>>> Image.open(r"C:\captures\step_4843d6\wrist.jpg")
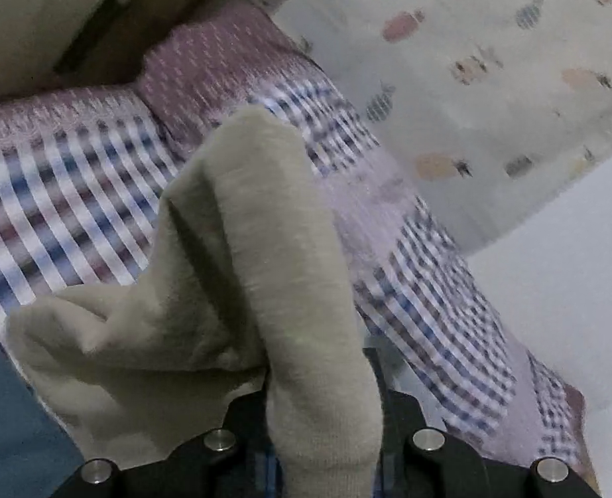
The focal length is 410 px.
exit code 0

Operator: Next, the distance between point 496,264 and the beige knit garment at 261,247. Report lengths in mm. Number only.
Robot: 1394
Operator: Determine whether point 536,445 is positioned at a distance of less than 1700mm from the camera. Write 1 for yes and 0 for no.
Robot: 1
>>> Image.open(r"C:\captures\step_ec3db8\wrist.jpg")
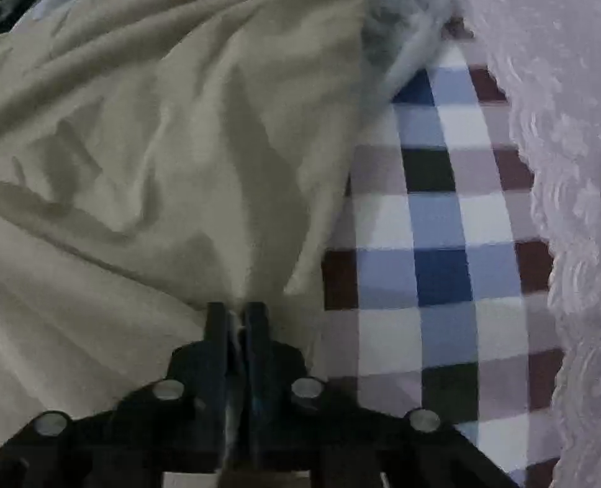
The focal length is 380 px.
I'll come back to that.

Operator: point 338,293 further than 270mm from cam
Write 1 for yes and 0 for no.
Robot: 0
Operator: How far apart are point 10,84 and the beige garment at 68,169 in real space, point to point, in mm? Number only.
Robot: 70
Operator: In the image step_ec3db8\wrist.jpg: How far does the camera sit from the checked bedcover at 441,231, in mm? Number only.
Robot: 154
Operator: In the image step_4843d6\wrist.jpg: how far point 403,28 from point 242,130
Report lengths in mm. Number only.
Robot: 1242
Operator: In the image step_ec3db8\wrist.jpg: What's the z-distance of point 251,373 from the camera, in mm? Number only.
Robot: 87
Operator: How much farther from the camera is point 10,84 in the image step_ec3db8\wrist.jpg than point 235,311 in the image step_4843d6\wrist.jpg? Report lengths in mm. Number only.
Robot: 38
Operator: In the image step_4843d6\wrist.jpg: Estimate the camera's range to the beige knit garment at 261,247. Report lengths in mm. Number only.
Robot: 81
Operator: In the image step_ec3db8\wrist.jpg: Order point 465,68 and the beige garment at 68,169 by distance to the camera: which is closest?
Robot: beige garment at 68,169
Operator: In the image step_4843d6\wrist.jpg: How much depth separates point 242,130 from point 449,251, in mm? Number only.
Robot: 1002
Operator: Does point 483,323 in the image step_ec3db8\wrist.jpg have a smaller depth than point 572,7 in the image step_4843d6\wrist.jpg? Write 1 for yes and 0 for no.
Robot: 1
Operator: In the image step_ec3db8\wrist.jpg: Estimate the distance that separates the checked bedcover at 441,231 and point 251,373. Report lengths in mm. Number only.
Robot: 103
